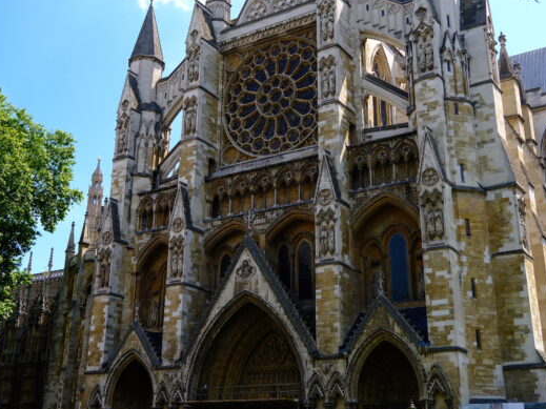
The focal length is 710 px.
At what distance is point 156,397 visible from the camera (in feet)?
83.4

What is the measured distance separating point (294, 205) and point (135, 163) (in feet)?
27.8

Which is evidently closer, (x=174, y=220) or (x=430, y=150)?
(x=430, y=150)

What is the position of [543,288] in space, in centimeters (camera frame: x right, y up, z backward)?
(864, -267, -2303)

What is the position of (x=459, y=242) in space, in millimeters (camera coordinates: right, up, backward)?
(5687, -1138, -21918)

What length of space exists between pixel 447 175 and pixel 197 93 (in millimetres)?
11823

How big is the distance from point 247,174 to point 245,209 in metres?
1.42

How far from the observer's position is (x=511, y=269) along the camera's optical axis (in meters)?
21.5

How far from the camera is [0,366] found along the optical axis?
40099 millimetres

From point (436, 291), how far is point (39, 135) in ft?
68.9

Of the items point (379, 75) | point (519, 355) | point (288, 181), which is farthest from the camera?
point (379, 75)

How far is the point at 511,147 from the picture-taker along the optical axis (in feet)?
84.4

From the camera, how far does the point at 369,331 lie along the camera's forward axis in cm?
2158

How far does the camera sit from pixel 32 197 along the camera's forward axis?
106 feet

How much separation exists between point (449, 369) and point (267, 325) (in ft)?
24.3

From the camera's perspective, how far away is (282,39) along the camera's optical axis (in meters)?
29.7

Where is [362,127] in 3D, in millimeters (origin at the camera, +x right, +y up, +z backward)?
(3301, 2848, -26232)

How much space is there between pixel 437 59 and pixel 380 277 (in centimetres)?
768

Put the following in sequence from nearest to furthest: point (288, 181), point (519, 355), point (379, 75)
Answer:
point (519, 355)
point (288, 181)
point (379, 75)

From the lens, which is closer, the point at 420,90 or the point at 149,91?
the point at 420,90

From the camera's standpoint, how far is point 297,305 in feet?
81.7

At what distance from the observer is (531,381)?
20443 millimetres
